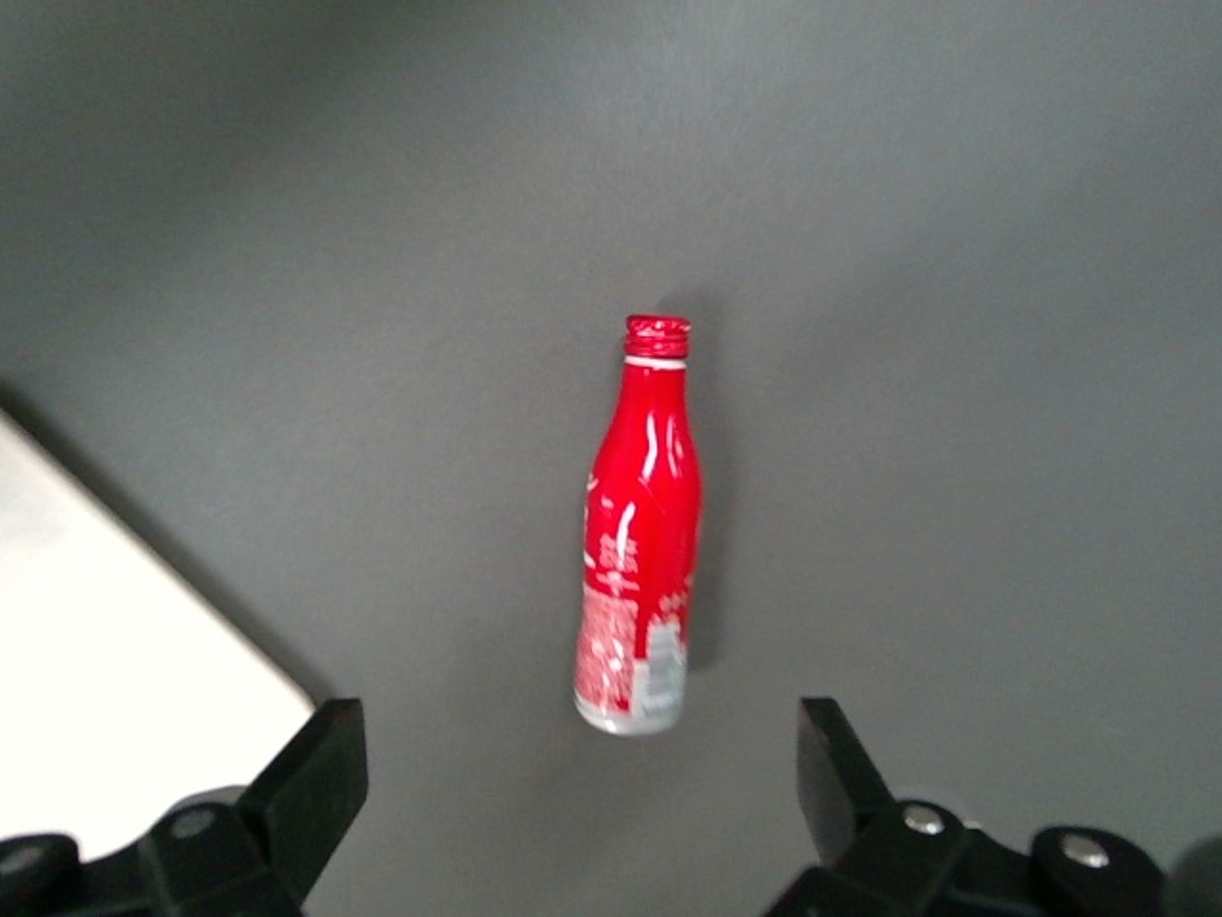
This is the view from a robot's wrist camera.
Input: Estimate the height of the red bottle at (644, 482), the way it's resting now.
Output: 0.056 metres
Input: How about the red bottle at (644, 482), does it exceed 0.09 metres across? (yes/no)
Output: no
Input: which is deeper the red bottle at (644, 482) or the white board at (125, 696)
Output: the white board
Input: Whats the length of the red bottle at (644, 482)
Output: 0.176 metres
